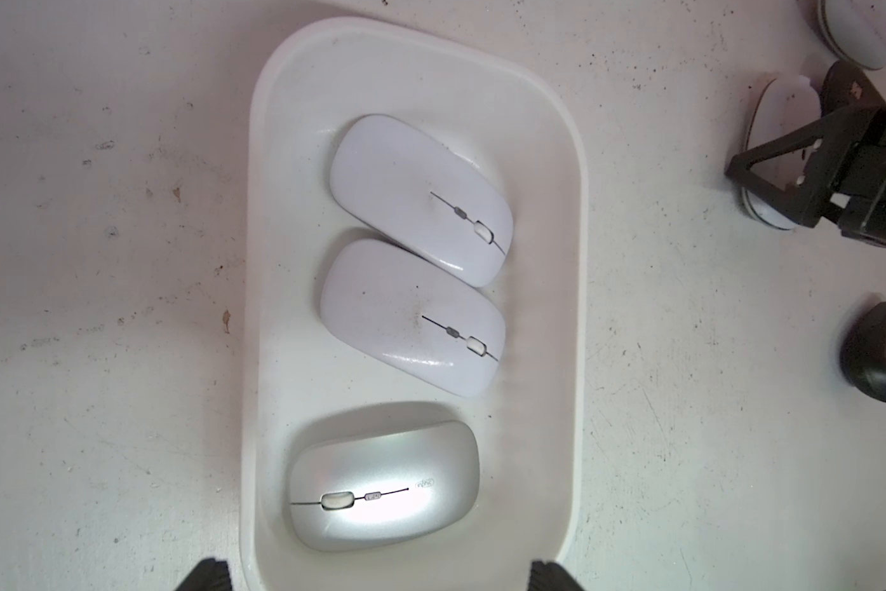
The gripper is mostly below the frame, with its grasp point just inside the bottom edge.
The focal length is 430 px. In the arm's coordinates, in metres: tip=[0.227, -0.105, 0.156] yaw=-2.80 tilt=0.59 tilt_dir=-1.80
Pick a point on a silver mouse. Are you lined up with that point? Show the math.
Silver mouse: at (373, 490)
Where the gripper would land: (308, 457)
Error right in the picture ≈ 0.032 m
Error up in the picture ≈ -0.018 m
Picture right, in the arm's axes = (cos(yaw), sin(yaw)) = (cos(-2.80), sin(-2.80)) = (-0.942, -0.335)
Picture up, in the arm's axes = (-sin(yaw), cos(yaw)) = (0.335, -0.942)
Move = error right × picture right + error up × picture up = 0.032 × (-0.942, -0.335) + (-0.018) × (0.335, -0.942) = (-0.036, 0.006) m
New position = tip + move = (0.227, -0.105) + (-0.036, 0.006) = (0.191, -0.099) m
Distance to move = √((-0.036)² + 0.006²) = 0.036 m
Lined up (within 0.02 m)? 0.036 ≥ 0.02, so no
